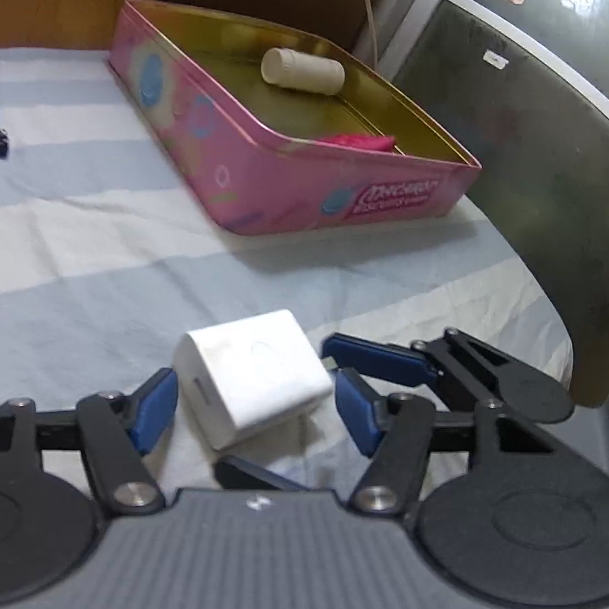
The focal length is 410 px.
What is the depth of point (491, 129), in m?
0.513
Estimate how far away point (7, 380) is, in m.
0.136
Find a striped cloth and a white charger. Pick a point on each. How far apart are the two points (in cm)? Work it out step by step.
Striped cloth: pixel (17, 268), depth ≈ 17.0 cm
White charger: pixel (256, 377), depth ≈ 15.8 cm
Offset across the image ≈ 12.0 cm
Depth offset = 17.0 − 15.8 = 1.2 cm
Distance = √(offset across the image² + depth offset²) = √(12.0² + 1.2²) = 12.1 cm
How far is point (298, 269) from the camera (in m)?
0.248
